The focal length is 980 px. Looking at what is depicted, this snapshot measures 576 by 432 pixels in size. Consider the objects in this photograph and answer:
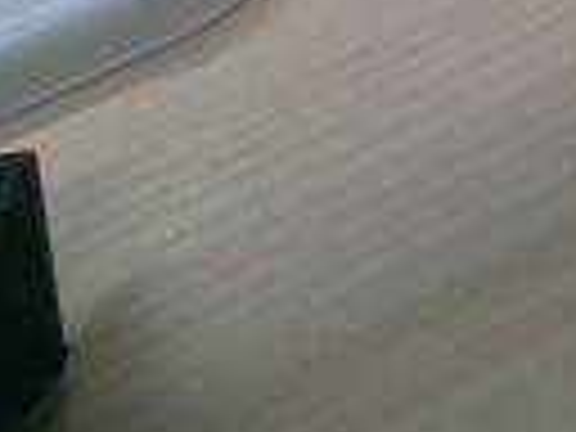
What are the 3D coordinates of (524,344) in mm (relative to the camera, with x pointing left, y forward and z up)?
(-26, 105, -14)

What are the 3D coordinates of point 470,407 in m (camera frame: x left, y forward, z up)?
(-0.020, 0.104, -0.020)

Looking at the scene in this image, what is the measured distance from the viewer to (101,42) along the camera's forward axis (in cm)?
11.8

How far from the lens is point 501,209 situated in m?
0.11

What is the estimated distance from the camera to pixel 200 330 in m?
0.11

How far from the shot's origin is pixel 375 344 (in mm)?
107

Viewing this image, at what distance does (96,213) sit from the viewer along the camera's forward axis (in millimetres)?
117

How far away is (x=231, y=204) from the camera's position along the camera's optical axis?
0.379 ft

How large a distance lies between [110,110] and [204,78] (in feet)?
0.04

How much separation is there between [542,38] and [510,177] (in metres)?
0.02

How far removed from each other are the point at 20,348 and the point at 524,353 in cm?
5.1

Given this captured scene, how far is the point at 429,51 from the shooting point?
11.9 cm

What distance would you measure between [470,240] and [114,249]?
1.59 inches

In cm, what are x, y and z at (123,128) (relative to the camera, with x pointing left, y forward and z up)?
(1.9, 12.1, 1.1)

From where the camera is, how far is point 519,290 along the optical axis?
0.11 metres

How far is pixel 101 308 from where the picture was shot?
113 mm
